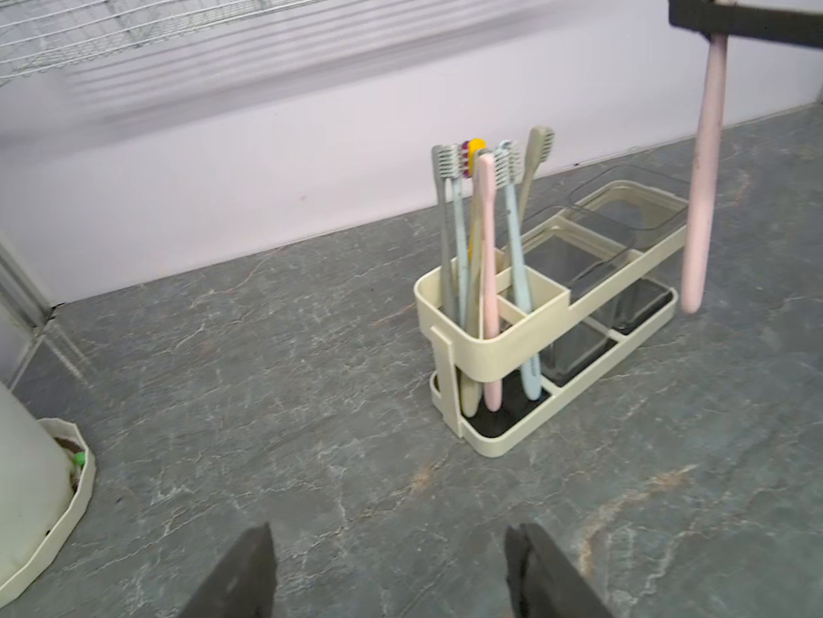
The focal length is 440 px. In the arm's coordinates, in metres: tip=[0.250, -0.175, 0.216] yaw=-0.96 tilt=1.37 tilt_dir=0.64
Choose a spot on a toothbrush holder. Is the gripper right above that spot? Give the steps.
Toothbrush holder: pixel (497, 341)
Spot straight below the gripper: below the image
Offset right in the image: about 0.057 m
Offset up in the image: about 0.152 m
Image right, in the arm's axes = (cos(yaw), sin(yaw)) = (cos(-0.96), sin(-0.96)) = (0.574, -0.819)
Image up, in the arm's axes = (-sin(yaw), cos(yaw)) = (0.819, 0.574)
Move = offset right * image right + offset up * image up = 0.057 * (0.574, -0.819) + 0.152 * (0.819, 0.574) = (0.157, 0.041) m
New position = tip + move = (0.250, -0.175) + (0.157, 0.041) = (0.407, -0.134) m
Length of the move = sqrt(0.157^2 + 0.041^2) = 0.162 m
Lined up (within 0.02 m)? 0.162 >= 0.02, so no
